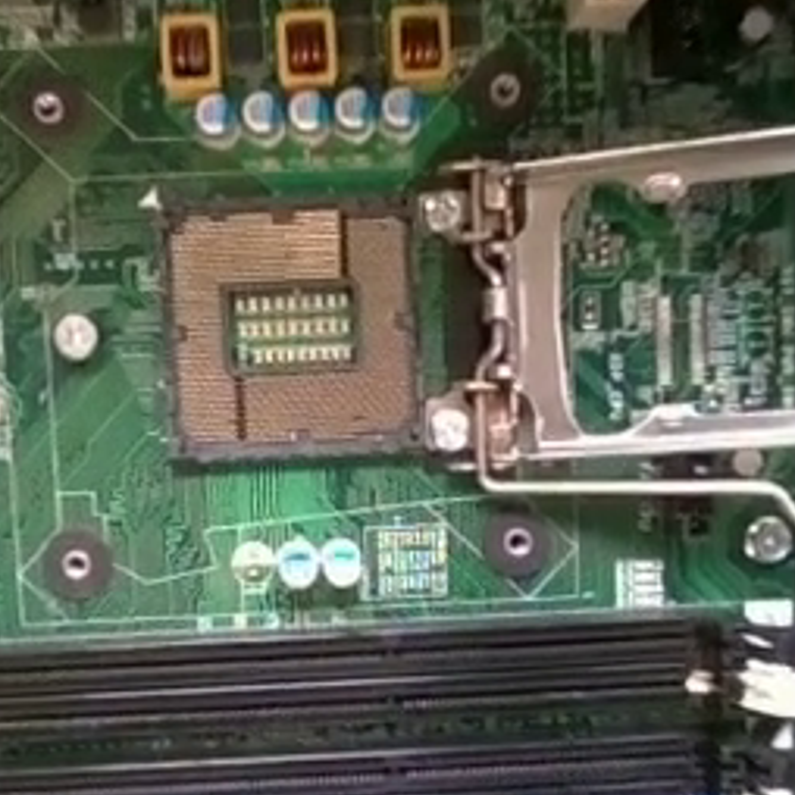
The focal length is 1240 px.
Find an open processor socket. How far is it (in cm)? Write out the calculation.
Location: (295, 330)
Endpoints: (291, 208), (291, 458)
Size in the image = 458 − 208 = 250 px
Actual size ≈ 4.1 cm
Depth = focal length × actual size / size in the image = 1240 × 4.1 / 250 = 20.3 cm
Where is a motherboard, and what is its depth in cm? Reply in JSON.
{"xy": [67, 489], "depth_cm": 20.9}
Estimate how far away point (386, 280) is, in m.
0.205
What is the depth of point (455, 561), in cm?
21.2
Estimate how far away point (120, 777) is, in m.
0.210
